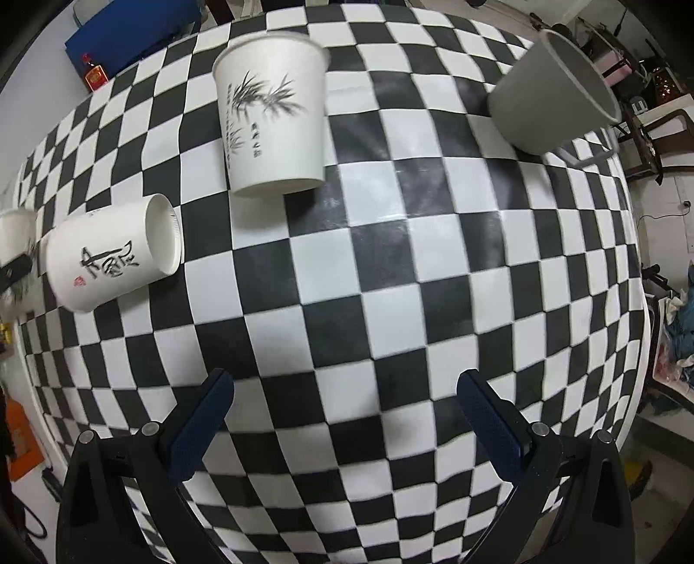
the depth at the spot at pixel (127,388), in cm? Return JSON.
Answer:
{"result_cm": 11.8}
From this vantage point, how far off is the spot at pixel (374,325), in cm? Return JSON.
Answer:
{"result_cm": 12.4}
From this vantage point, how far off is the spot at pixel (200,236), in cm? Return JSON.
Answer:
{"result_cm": 11.8}
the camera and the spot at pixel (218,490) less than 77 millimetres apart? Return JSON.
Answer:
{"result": false}
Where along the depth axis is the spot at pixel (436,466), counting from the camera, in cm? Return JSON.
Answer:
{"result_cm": 13.2}
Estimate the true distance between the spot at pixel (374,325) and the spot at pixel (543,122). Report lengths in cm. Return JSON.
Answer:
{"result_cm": 17.3}
